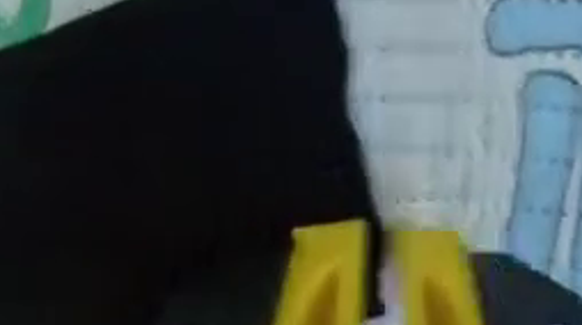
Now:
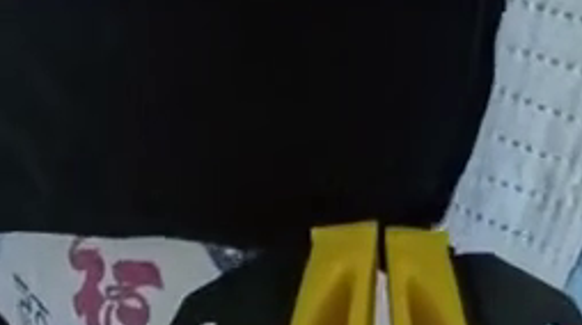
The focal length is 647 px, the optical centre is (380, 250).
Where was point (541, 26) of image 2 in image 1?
[393, 67]
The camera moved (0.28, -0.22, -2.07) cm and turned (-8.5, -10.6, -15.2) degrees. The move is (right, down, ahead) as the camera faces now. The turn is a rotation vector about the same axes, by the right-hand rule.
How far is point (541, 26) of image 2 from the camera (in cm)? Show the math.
Same point in image 1: (393, 67)
Lens distortion: too large to triangulate
Depth ≈ 18.3 cm
